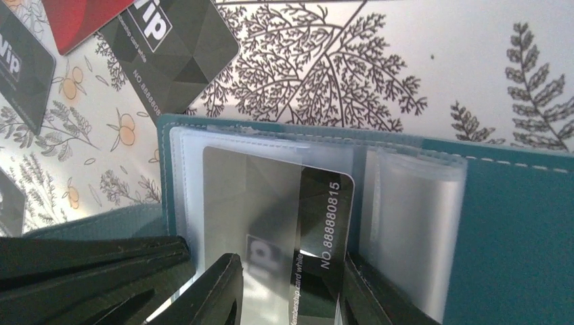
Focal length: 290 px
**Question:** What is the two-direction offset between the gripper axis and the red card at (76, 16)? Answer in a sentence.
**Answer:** To line the gripper up with the red card at (76, 16) in its own frame, it should move 10.4 cm left and 7.7 cm up.

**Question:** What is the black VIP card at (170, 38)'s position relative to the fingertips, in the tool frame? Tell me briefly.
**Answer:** About 5.0 cm left, 6.8 cm up and 5.0 cm forward.

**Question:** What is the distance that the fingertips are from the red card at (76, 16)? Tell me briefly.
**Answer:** approx 15.1 cm

